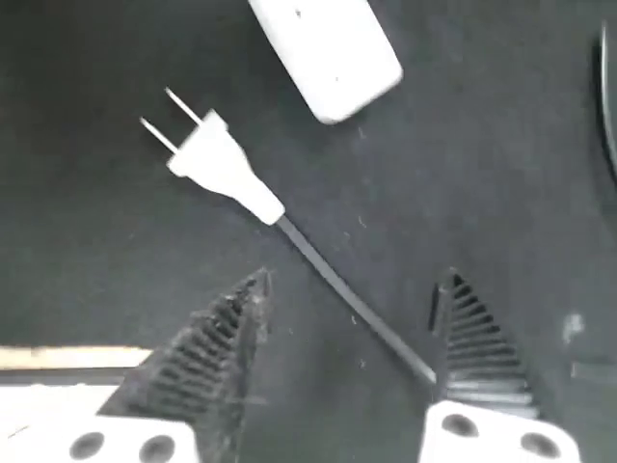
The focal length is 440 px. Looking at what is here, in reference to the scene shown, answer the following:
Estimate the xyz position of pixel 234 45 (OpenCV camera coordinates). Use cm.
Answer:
(-2.3, -6.2, 15.0)

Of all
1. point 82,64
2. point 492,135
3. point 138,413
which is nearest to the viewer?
point 138,413

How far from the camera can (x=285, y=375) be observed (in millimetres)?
180

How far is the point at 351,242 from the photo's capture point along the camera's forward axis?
172 mm

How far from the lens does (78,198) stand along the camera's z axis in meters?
0.152

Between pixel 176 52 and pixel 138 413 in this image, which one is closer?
pixel 138 413

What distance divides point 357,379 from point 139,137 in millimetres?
129

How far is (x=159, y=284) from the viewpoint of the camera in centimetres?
16.3

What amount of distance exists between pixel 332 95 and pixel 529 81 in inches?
3.37

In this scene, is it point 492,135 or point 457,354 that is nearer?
point 457,354

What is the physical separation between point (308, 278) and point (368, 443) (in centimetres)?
8.2

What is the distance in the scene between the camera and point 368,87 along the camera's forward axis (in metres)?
0.141

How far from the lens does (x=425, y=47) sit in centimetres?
16.1

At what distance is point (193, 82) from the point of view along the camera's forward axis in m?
0.150

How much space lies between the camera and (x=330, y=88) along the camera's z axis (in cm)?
13.9

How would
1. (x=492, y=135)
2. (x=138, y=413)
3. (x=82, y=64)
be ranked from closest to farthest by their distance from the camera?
(x=138, y=413), (x=82, y=64), (x=492, y=135)

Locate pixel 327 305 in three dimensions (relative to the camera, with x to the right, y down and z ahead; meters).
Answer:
(0.010, 0.032, 0.176)

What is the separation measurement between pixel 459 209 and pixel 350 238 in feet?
0.151

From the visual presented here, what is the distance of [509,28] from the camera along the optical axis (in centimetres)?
16.5

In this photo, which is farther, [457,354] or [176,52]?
[176,52]

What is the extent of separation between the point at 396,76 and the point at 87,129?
0.104m

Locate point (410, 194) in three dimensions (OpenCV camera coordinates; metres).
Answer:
(0.042, -0.012, 0.172)
